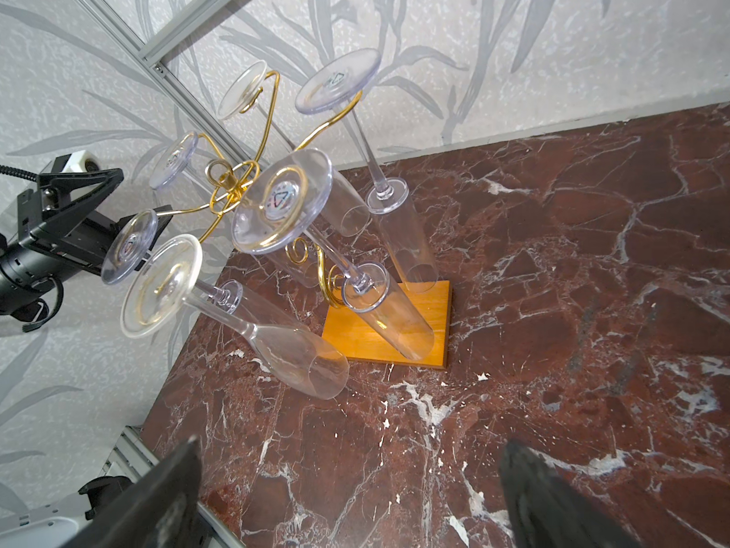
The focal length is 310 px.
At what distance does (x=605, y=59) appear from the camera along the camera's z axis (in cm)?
46.4

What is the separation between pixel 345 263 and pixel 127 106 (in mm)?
791

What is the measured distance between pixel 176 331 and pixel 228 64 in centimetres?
63.1

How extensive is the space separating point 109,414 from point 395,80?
935 millimetres

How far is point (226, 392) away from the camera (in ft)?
1.99

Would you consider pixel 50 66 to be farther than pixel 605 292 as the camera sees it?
Yes

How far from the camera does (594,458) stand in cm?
32.3

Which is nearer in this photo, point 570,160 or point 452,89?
point 570,160

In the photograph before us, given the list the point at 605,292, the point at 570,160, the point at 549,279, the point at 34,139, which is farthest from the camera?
the point at 34,139

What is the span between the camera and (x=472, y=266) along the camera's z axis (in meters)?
0.48

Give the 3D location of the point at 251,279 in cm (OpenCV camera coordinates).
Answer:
(-28.5, 1.3, 74.9)

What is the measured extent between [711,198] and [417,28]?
443 millimetres

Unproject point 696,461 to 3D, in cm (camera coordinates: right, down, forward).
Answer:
(29.5, 15.6, 29.3)

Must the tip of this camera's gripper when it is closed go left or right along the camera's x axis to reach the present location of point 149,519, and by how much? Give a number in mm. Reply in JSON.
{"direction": "left", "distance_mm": 42}

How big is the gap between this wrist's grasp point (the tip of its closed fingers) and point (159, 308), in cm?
15.8

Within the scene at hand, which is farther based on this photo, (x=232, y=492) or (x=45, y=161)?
(x=45, y=161)

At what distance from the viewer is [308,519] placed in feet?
1.38

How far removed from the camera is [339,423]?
1.528 feet

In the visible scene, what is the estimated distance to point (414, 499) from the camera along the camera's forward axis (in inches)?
14.76

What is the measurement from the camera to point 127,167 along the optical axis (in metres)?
0.69

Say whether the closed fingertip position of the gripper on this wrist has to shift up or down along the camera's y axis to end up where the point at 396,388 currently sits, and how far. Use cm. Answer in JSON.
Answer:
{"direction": "down", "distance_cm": 10.5}

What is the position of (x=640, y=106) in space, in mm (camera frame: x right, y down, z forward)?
(404, -231, 484)

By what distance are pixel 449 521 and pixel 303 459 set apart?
221 mm

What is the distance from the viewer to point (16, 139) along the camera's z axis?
0.54 meters

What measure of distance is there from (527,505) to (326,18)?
65.6 centimetres

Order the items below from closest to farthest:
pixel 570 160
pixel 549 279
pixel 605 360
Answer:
pixel 605 360, pixel 549 279, pixel 570 160

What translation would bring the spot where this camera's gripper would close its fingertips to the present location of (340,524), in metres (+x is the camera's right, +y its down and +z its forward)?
(-0.026, 0.256, 0.305)
